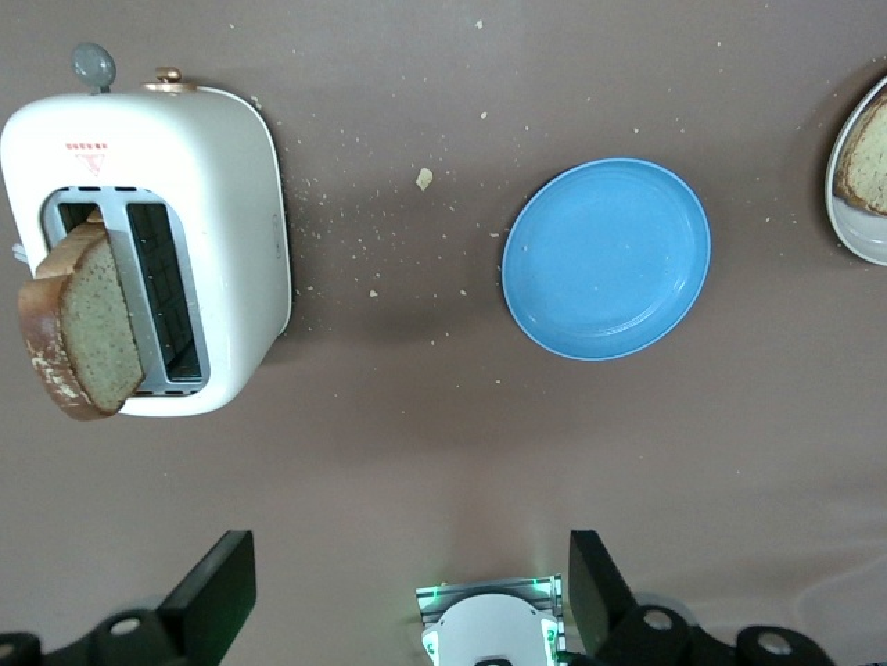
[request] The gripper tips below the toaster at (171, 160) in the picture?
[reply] yes
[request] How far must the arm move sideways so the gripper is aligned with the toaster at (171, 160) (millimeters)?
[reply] left by 158
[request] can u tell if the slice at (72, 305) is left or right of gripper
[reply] left
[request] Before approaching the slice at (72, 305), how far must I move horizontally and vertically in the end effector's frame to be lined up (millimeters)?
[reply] left by 203 and up by 68
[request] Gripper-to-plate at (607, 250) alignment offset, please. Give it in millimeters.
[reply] right by 163 and up by 116
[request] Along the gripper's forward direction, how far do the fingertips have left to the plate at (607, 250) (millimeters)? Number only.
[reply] 364
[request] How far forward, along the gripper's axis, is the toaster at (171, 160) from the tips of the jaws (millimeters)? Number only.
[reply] 173
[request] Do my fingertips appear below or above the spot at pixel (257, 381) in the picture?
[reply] below
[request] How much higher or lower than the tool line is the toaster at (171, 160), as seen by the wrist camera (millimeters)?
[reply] up by 156
